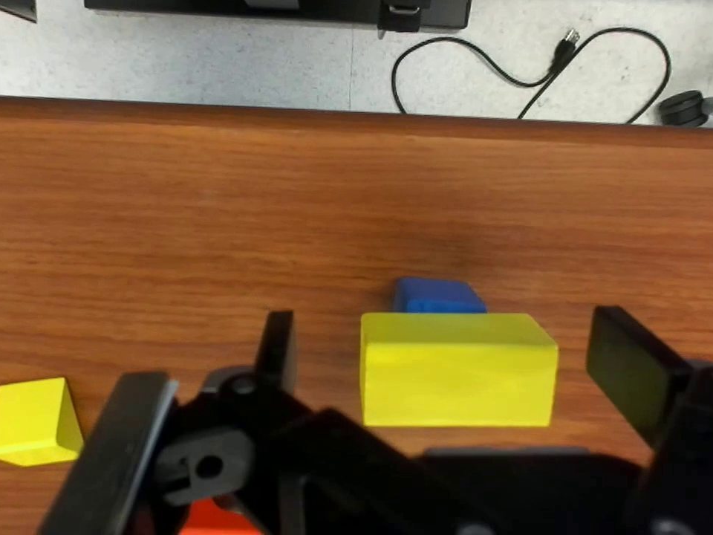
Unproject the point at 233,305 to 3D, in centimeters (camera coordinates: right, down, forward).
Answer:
(-5.2, 1.6, 22.9)

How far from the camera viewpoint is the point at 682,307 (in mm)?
231

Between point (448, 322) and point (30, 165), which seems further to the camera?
point (30, 165)

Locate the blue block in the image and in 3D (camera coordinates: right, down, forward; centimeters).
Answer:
(438, 296), at (3.1, 1.1, 20.4)

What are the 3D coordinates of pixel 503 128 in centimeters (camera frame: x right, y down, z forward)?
(5.8, -5.5, 21.6)

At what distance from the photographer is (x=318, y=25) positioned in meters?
0.904

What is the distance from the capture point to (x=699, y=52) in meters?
0.883

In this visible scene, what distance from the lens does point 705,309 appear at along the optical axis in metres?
0.232

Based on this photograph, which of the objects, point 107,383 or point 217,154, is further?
point 107,383

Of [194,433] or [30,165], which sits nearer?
[194,433]

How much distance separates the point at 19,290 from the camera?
22.5 cm

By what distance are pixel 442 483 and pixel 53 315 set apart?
0.673ft

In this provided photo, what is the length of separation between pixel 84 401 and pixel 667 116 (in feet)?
3.079

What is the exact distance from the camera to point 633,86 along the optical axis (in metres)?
0.897

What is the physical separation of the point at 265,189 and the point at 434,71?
30.04 inches

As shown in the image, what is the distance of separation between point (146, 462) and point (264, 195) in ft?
0.463

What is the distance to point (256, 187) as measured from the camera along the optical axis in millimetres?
216

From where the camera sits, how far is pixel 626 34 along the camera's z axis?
87.9 centimetres

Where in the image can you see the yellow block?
(457, 383)
